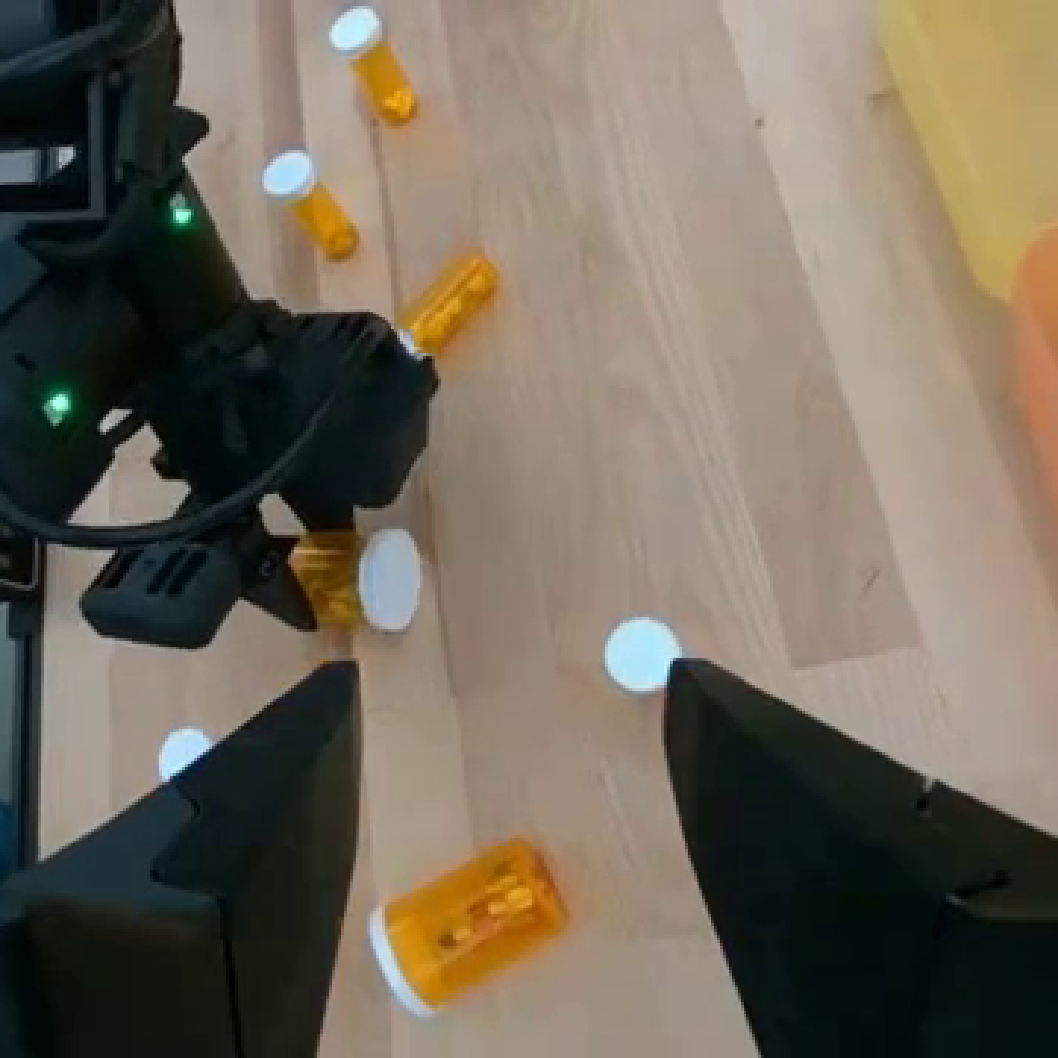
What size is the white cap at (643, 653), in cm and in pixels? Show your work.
Physical size ≈ 2.6 cm
Endpoints: (643, 618), (643, 692)
Apparent size = 692 − 618 = 74 px
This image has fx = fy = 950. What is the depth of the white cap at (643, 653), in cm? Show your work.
Distance = focal length × physical size / apparent size = 950 × 2.6 / 74 = 33.4 cm
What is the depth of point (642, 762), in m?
0.380
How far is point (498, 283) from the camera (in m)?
0.474
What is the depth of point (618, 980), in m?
0.360
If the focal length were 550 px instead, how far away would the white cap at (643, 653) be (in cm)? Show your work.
Distance = focal length × physical size / apparent size = 550 × 2.6 / 74 = 19.3 cm
